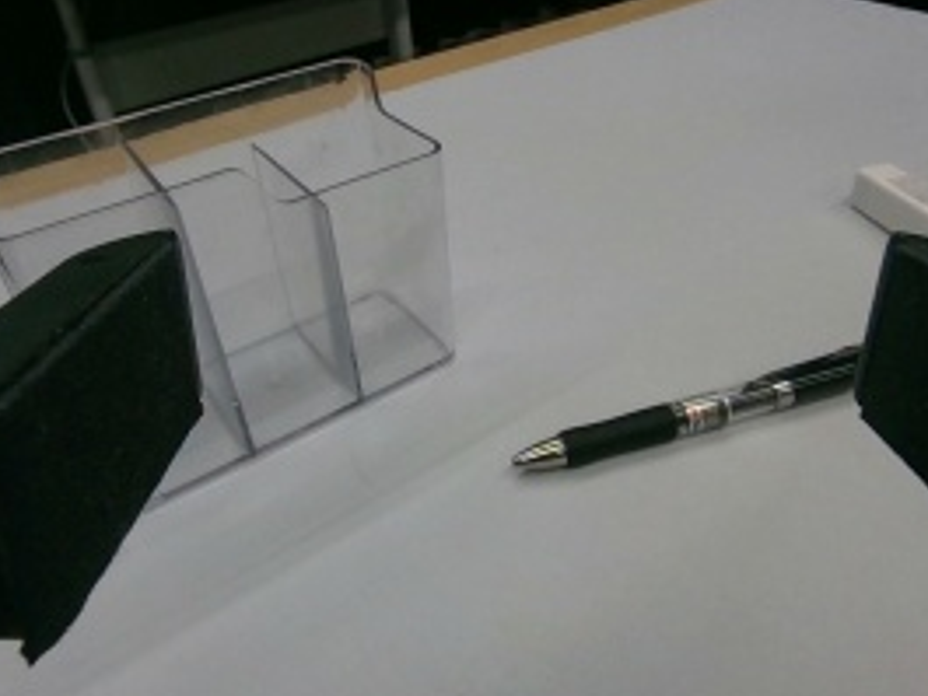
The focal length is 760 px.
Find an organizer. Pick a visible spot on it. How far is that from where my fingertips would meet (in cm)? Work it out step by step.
Where the fingertips would meet: at (545, 344), depth ~ 11.2 cm
Organizer: at (334, 211), depth ~ 22.5 cm
Forward = object depth - fingertip depth = 22.5 - 11.2 = 11.3 cm
Right of the fingertips ~ -5.2 cm
Down from the fingertips ~ -3.3 cm
Straight-line distance = sqrt(forward**2 + right**2 + down**2) = sqrt(11.3**2 + (-5.2)**2 + (-3.3)**2) = 12.9 cm
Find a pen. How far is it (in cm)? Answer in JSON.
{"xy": [793, 386], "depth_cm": 25.5}
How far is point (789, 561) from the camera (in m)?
0.21
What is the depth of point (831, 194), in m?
0.38
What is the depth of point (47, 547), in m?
0.07
